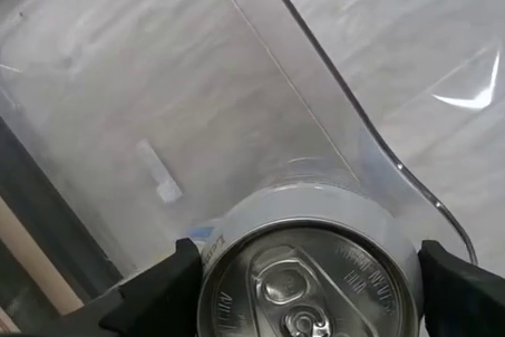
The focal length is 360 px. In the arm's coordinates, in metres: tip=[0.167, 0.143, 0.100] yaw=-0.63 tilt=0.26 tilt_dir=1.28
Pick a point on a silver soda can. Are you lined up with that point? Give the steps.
Silver soda can: at (306, 307)
Where the gripper would land: (314, 261)
Gap right in the picture ≈ -0.002 m
Gap up in the picture ≈ -0.009 m
Picture right, in the arm's axes = (cos(yaw), sin(yaw)) = (cos(-0.63), sin(-0.63)) = (0.808, -0.589)
Picture up, in the arm's axes = (-sin(yaw), cos(yaw)) = (0.589, 0.808)
Move = gap right × picture right + gap up × picture up = -0.002 × (0.808, -0.589) + (-0.009) × (0.589, 0.808) = (-0.007, -0.006) m
Target = tip + move = (0.167, 0.143) + (-0.007, -0.006) = (0.160, 0.137) m
Distance to move = √((-0.007)² + (-0.006)²) = 0.009 m
Lined up (within 0.02 m)? 0.009 < 0.02, so yes
